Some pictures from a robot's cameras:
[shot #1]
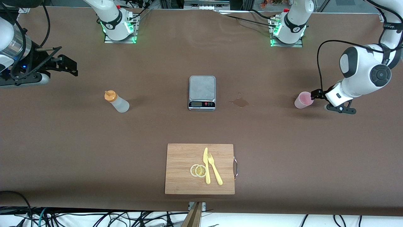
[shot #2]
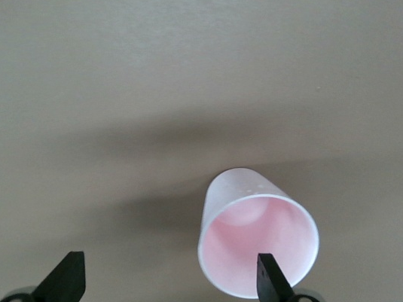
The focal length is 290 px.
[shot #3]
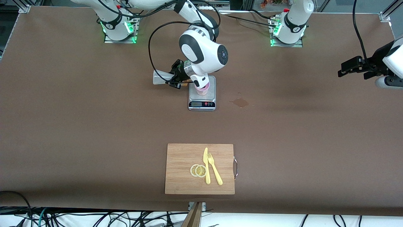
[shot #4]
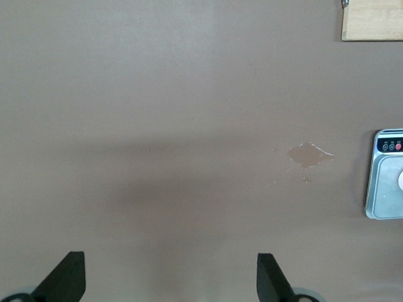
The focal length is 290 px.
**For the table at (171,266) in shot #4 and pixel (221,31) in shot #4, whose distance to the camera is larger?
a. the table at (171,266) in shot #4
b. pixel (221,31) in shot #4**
a

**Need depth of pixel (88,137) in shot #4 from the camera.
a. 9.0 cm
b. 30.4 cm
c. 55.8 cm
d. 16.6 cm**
c

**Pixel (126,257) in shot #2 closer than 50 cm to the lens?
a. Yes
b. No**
a

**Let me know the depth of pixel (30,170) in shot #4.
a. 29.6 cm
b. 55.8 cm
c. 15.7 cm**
b

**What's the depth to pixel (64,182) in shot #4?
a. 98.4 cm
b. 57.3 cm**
b

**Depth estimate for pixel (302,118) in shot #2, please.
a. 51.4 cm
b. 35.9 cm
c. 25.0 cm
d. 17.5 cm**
c

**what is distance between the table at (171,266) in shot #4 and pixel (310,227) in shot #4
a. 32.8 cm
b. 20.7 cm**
a

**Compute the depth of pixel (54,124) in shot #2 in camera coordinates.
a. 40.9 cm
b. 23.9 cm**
b

